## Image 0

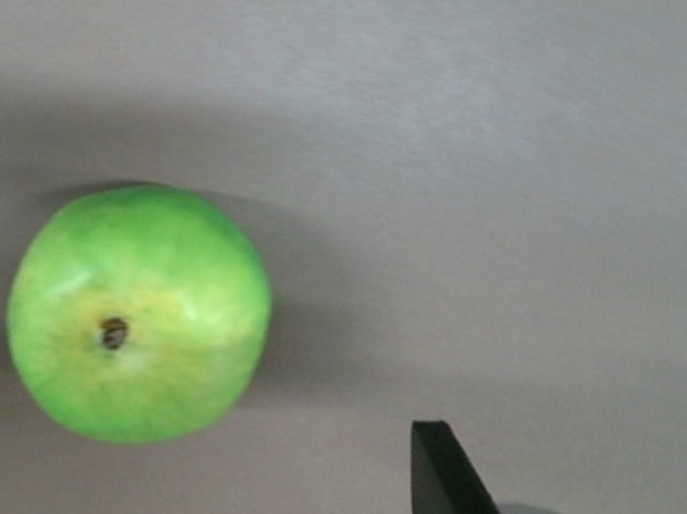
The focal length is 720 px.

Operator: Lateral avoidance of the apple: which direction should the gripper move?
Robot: right
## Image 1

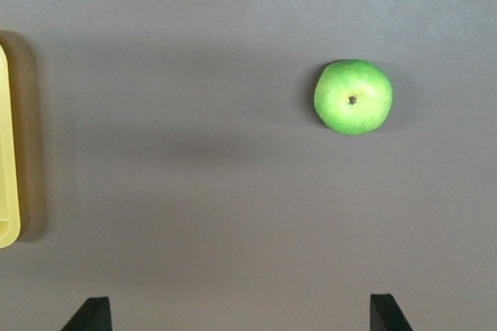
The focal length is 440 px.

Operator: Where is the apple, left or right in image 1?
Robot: right
